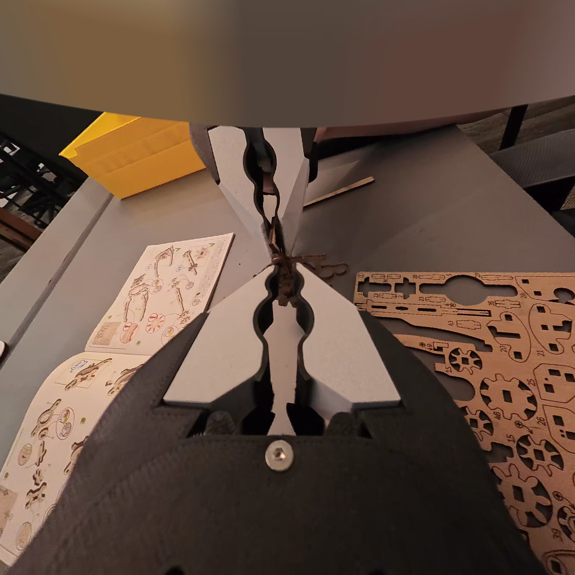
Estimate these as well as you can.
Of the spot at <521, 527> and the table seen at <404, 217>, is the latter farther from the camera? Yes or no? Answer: yes
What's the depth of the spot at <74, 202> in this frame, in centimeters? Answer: 56.7
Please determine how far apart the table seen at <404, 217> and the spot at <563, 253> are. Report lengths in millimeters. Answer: 107
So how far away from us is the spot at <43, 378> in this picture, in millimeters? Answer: 259
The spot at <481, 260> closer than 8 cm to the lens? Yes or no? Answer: no
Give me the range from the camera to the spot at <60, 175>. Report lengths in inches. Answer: 75.1
